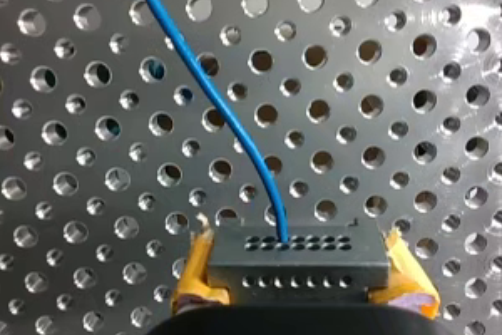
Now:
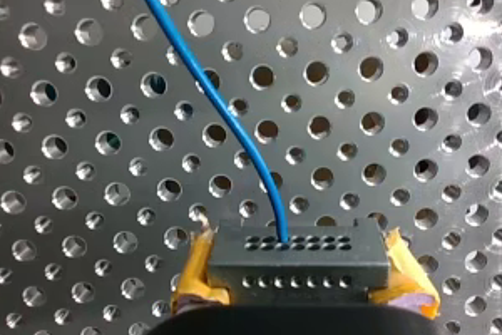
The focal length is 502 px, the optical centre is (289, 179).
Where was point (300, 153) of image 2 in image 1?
[299, 137]
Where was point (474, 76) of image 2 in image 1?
[472, 58]
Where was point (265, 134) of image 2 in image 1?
[264, 119]
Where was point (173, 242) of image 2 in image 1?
[173, 227]
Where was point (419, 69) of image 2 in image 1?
[417, 51]
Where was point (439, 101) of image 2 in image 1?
[437, 83]
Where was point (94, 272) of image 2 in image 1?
[96, 257]
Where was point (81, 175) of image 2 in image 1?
[81, 160]
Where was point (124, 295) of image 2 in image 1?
[126, 280]
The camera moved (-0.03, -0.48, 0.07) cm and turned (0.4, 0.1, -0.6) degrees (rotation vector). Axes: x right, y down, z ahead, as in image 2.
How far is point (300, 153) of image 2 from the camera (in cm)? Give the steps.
Match in image 1: (299, 137)
Lens distortion: small
Without the rotation = (299, 137) rotated by (-0.4, -0.1, 0.6) degrees = (299, 141)
Shift in y = 141 − 153 = -12 px
Pixels from centre = 141 − 179 = -38 px
Depth = (focal length × move down − pixels from centre × move ahead) / shift = (502 × (-0.48) − (-38) × 0.07) / (-12) = (-240.96 − (-2.66)) / (-12) = -238.3 / (-12) = 19.9 cm
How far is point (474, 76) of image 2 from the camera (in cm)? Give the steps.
Match in image 1: (472, 58)
Lens distortion: small
Without the rotation = (472, 58) rotated by (-0.4, -0.1, 0.6) degrees = (472, 64)
Shift in y = 64 − 76 = -12 px
Pixels from centre = 64 − 179 = -115 px
Depth = (focal length × move down − pixels from centre × move ahead) / shift = (502 × (-0.48) − (-115) × 0.07) / (-12) = (-240.96 − (-8.05)) / (-12) = -232.91 / (-12) = 19.4 cm
